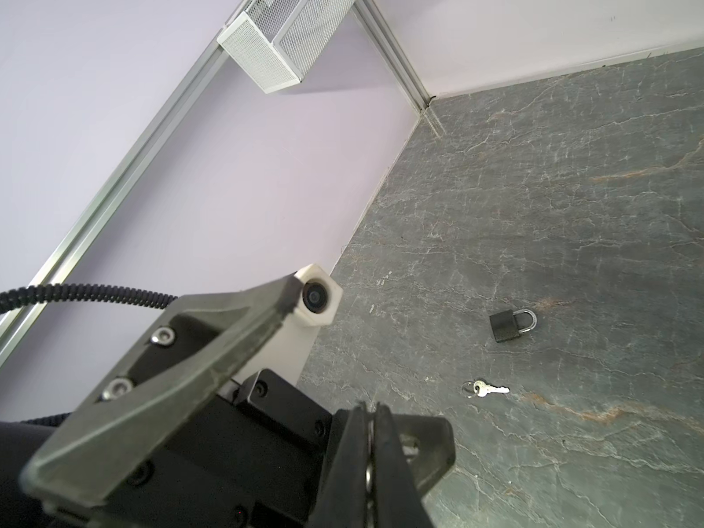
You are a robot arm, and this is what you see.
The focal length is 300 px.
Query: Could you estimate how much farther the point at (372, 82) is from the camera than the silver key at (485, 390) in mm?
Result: Just about 330 mm.
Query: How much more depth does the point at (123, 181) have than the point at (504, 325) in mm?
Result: The point at (123, 181) is farther by 121 mm.
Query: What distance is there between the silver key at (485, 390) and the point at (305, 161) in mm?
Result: Close to 511 mm.
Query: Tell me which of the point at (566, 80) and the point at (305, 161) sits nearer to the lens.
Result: Closer: the point at (566, 80)
